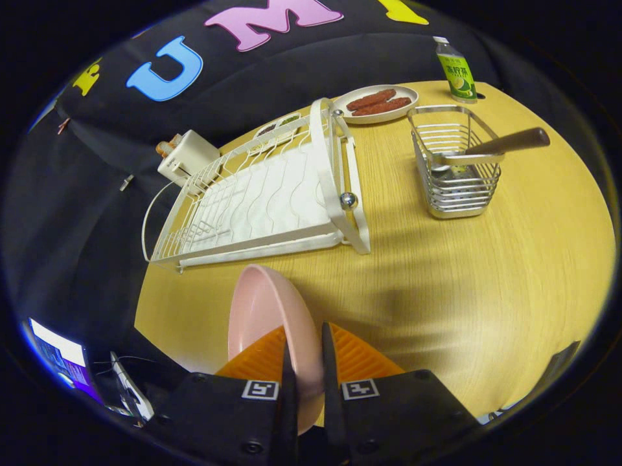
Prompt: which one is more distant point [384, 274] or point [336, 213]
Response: Point [384, 274].

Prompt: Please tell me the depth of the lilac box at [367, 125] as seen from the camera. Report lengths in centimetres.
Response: I can't spot any lilac box.

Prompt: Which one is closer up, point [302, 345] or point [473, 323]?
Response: Point [302, 345].

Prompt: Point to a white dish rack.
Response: [262, 194]

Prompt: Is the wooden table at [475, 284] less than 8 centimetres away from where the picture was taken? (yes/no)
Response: No.

